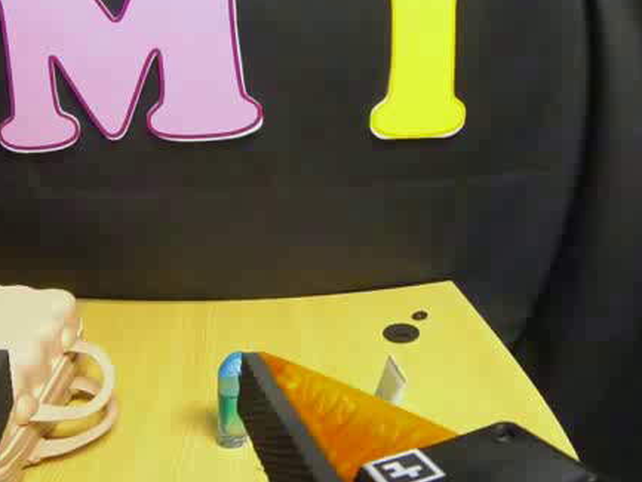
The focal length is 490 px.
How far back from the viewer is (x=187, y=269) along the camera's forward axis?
0.741 meters

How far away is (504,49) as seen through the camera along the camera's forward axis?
26.65 inches

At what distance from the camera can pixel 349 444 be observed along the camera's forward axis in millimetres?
108

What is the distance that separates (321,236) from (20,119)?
48.5cm

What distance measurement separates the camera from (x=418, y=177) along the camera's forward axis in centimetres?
73.3

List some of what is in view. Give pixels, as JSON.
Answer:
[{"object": "handle", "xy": [107, 371]}]

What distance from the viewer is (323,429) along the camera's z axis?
114mm

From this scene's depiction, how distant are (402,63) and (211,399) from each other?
0.563 m

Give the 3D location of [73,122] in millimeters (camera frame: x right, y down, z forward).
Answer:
(-316, -173, 536)

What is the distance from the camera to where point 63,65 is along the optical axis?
49.0 cm

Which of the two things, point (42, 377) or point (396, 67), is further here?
point (396, 67)

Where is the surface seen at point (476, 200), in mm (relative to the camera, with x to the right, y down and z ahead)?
(273, -62, 791)

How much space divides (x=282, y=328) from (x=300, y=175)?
0.268m

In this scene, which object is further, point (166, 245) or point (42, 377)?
point (166, 245)

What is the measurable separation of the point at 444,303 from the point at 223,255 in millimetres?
397

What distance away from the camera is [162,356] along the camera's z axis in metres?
0.650

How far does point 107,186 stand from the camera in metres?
0.609

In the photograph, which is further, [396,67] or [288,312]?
[288,312]
